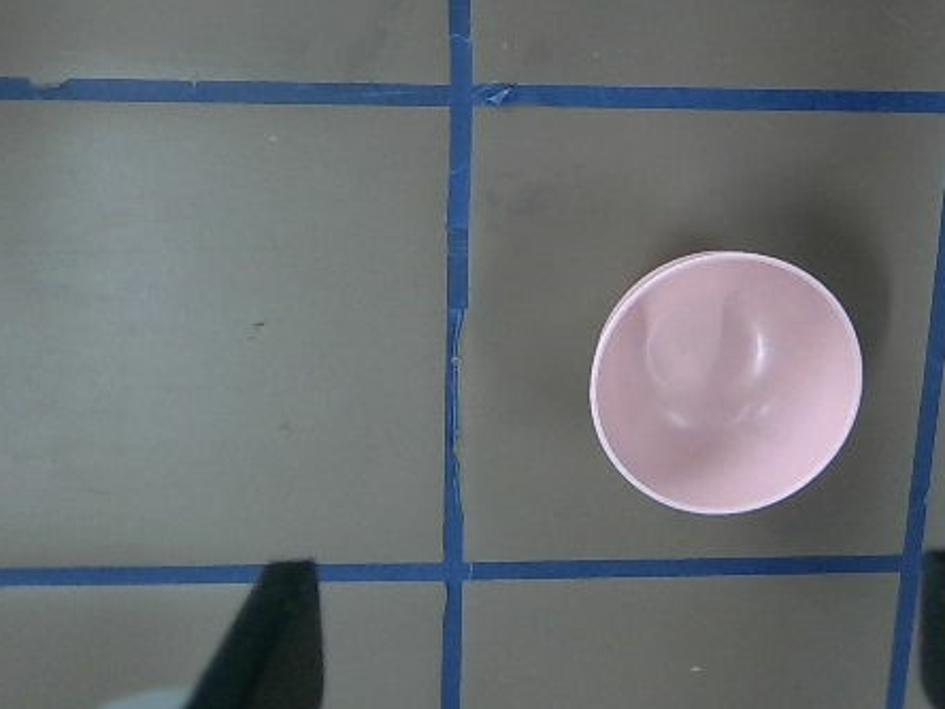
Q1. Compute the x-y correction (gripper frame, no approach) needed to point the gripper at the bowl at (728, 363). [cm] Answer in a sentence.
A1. You'd move 7.6cm right and 4.3cm down.

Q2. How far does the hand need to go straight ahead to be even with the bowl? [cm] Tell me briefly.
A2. Estimated 31.6cm.

